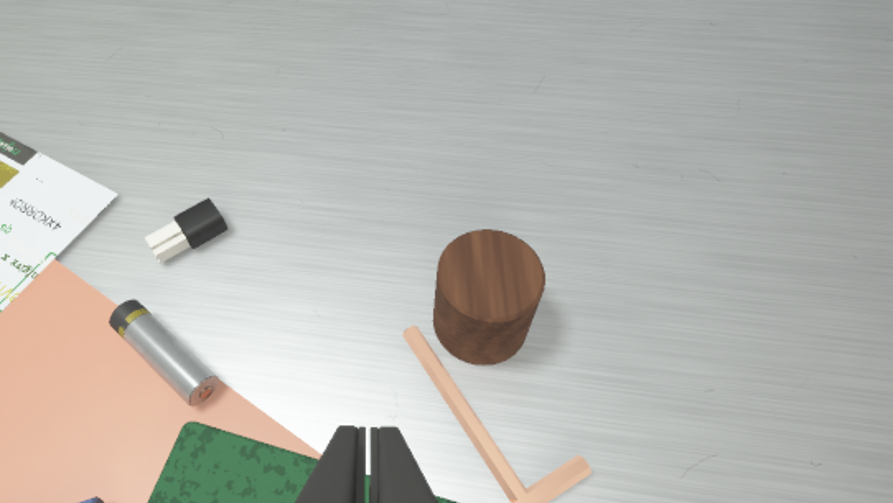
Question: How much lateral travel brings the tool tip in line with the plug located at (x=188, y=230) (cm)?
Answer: Left 8.0 centimeters

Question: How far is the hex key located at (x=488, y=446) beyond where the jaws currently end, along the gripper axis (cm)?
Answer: 8.5 centimeters

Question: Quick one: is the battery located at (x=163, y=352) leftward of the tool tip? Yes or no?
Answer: Yes

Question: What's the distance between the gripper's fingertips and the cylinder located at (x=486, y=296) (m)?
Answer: 0.107 meters

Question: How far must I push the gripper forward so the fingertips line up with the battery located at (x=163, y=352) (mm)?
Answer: 107 millimeters

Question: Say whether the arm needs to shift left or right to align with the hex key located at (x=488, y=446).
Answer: Right

